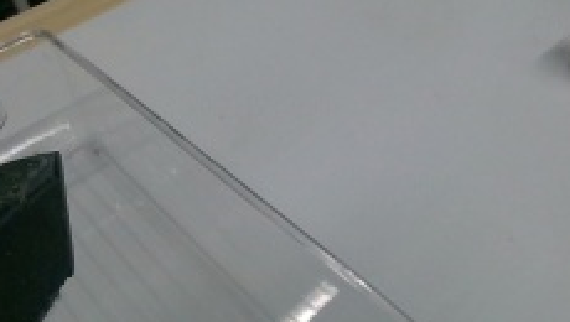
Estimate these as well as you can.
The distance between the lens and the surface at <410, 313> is 0.23 metres.
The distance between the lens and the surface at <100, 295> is 0.25 metres.
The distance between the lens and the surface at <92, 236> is 0.27 metres.
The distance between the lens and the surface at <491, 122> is 0.31 metres.
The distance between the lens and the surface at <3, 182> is 0.08 metres.
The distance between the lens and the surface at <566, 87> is 0.33 metres.
